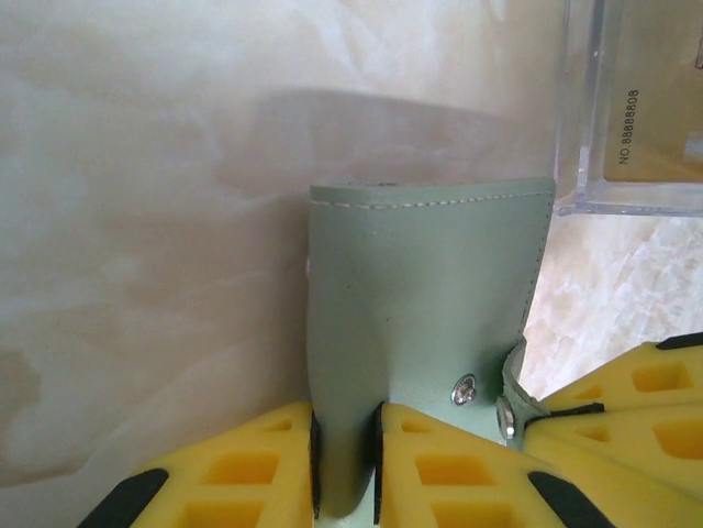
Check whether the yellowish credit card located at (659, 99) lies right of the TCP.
Yes
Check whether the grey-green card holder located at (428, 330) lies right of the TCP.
Yes
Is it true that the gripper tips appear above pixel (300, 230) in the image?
No.
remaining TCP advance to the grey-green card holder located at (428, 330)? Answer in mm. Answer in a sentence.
Along the gripper's pointing direction, the grey-green card holder located at (428, 330) lies ahead of the fingertips by 6 mm.
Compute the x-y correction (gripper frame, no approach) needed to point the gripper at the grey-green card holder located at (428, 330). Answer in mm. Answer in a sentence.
To line the gripper up with the grey-green card holder located at (428, 330) in its own frame, it should move 17 mm right and 21 mm up.
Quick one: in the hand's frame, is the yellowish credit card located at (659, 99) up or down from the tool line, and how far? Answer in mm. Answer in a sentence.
The up/down move of the end effector in its own frame that lines it up with the yellowish credit card located at (659, 99) is 60 mm up.
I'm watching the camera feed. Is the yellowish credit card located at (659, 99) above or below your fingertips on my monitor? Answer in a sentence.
In the picture, the yellowish credit card located at (659, 99) is above the fingertips.
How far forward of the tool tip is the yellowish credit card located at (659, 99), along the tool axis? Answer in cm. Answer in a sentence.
The approach depth from the fingertips to the yellowish credit card located at (659, 99) is about 8.3 cm.
